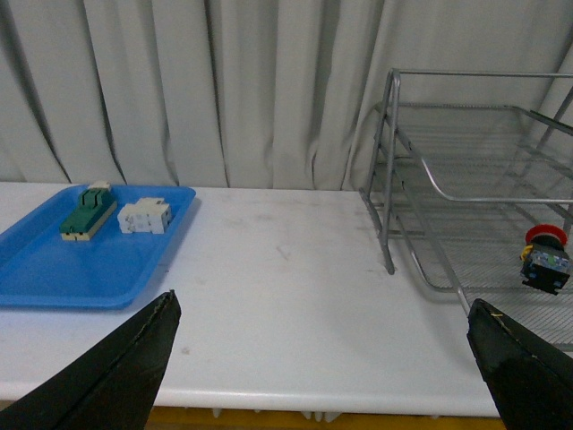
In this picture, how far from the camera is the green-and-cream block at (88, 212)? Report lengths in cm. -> 60.5 centimeters
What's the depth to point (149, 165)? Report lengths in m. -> 0.734 meters
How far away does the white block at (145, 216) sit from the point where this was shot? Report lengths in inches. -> 23.3 inches
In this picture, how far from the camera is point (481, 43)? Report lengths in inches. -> 23.2 inches
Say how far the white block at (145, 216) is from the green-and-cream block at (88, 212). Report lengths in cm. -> 10.4 centimeters
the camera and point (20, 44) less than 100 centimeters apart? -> Yes
